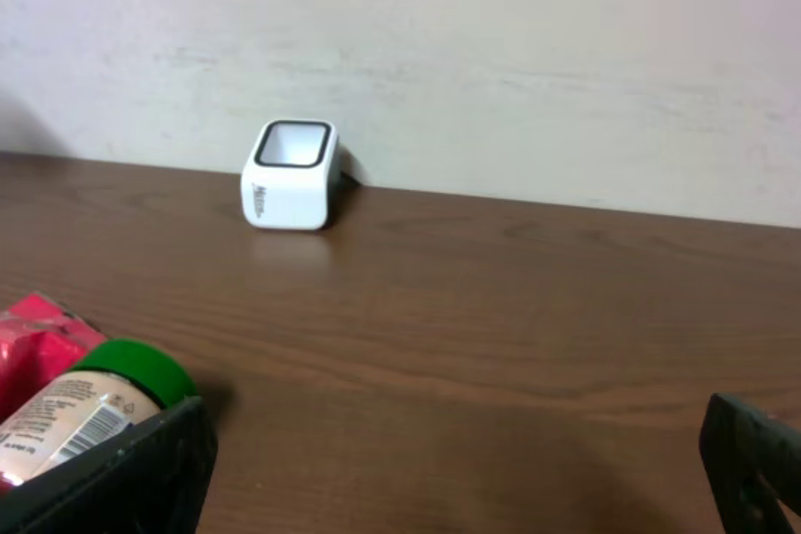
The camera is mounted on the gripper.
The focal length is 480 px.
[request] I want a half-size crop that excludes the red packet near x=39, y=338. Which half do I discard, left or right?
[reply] left
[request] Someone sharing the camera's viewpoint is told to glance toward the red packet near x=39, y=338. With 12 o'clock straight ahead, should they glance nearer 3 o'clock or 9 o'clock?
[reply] 9 o'clock
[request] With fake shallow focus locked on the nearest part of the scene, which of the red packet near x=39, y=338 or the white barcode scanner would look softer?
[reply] the white barcode scanner
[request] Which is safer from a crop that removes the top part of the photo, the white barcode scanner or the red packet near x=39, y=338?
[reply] the red packet
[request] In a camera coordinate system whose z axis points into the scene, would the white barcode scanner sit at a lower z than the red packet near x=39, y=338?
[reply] no
